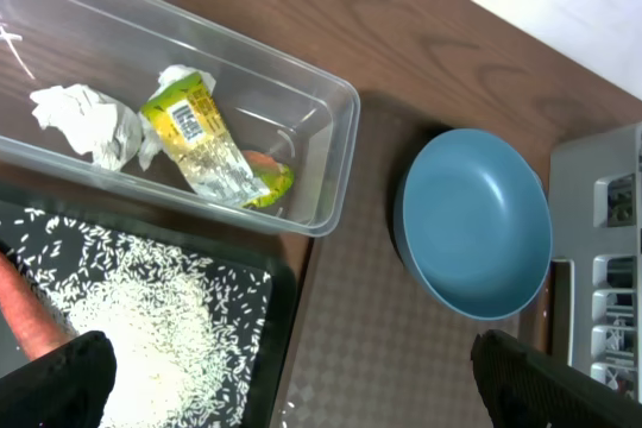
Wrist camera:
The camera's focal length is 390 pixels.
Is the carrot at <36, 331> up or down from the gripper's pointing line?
down

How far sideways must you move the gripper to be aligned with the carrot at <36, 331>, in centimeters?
18.7 centimeters left

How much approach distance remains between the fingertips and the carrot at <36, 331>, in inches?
about 5.6 inches

